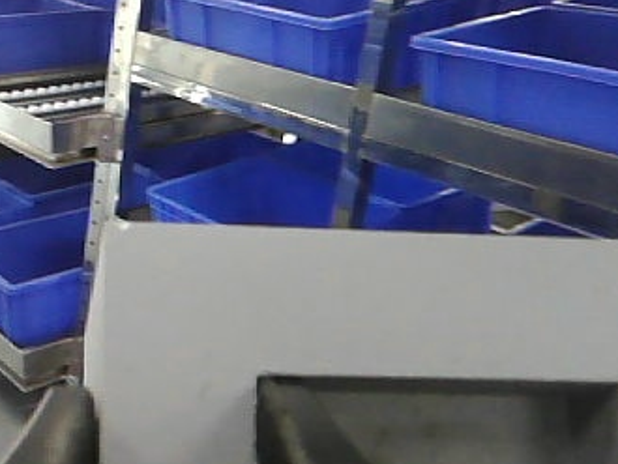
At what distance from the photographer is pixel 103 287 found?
115 millimetres

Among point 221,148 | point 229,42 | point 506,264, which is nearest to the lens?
point 506,264

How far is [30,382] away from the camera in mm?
2078

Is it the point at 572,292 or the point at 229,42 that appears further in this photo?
the point at 229,42

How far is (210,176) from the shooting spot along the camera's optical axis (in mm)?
1934

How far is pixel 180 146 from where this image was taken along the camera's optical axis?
2.195 m

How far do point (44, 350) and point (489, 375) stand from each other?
207.5cm

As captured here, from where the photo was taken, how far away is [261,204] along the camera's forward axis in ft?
6.629

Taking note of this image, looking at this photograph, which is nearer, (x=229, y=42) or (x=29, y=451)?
(x=29, y=451)

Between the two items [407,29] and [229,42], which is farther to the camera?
[229,42]

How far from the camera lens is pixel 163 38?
180.0cm

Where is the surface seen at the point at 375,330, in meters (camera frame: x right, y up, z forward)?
(0.009, -0.013, 0.126)

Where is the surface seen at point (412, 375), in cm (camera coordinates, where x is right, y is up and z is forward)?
(1.4, -1.9, 12.7)

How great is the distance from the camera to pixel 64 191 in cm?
259.4

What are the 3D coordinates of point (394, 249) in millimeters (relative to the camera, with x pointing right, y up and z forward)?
(12, -3, 135)

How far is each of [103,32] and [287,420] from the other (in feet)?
8.050

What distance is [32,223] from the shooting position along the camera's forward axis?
93.29 inches

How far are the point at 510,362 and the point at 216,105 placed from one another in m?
1.621

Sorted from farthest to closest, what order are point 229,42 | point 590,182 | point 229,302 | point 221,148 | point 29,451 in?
point 221,148
point 229,42
point 590,182
point 229,302
point 29,451

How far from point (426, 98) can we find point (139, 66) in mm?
715

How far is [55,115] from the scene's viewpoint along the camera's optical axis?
2.057 meters

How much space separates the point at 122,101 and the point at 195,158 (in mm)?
335

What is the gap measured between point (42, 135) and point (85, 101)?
0.866 ft
